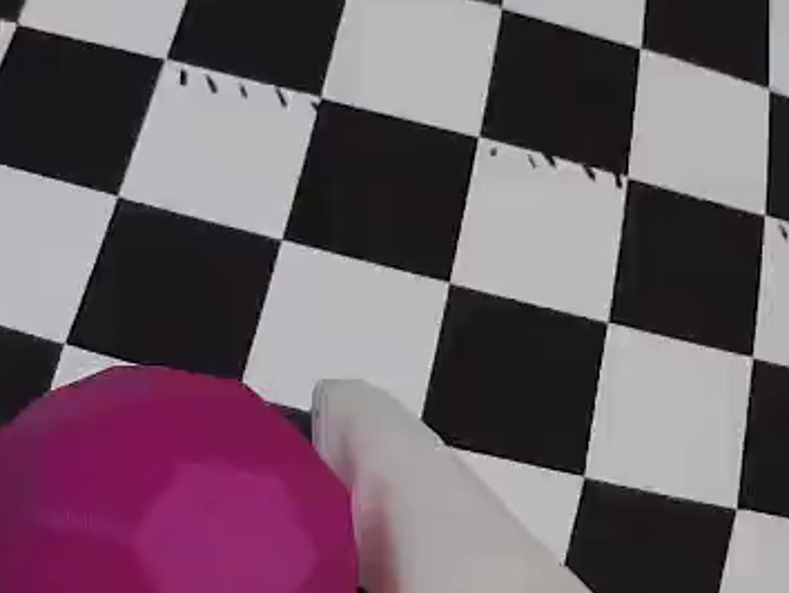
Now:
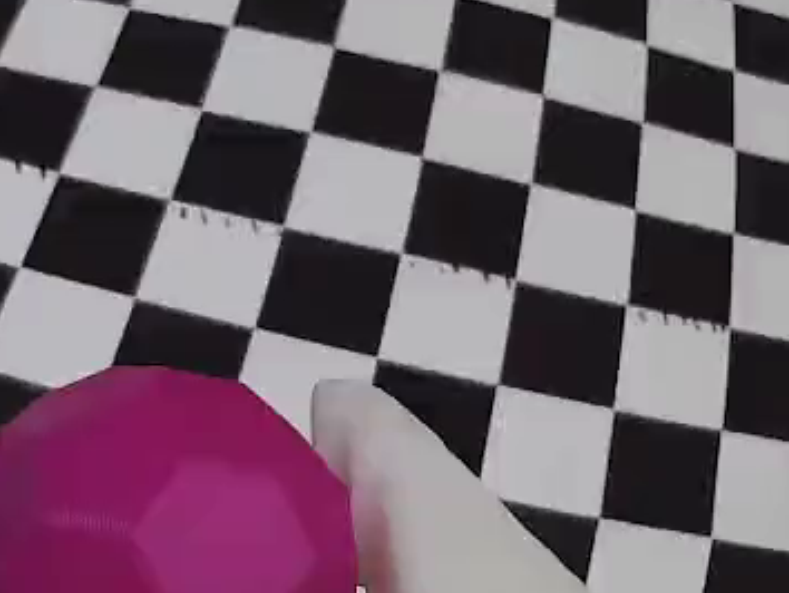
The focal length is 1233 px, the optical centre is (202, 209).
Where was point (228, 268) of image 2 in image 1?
[245, 158]
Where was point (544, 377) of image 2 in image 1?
[667, 315]
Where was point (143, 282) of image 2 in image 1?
[128, 174]
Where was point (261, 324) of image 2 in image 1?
[291, 235]
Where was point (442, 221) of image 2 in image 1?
[529, 99]
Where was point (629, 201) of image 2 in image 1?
[761, 78]
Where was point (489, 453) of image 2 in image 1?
[596, 418]
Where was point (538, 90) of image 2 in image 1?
out of view
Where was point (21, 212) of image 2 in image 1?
out of view
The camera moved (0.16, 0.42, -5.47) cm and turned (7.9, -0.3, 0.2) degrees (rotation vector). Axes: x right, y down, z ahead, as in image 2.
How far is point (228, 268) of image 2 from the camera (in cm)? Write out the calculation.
In image 1: (245, 158)
Lens distortion: small
Corrected for the turn = (245, 158) rotated by (-7.9, 0.3, -0.2) degrees = (252, 328)
Disparity in y = 328 - 268 = 60 px
Pixels from centre = 328 - 209 = 119 px
Depth = (focal length * move down - pixels from centre * move ahead) / disparity = (1233 * 0.42 - 119 * (-5.47)) / 60 = (517.86 - (-650.93)) / 60 = 1168.79 / 60 = 19.5 cm
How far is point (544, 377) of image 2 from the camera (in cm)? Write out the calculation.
In image 1: (667, 315)
Lens distortion: too large to triangulate
Estimated depth ≈ 19.0 cm
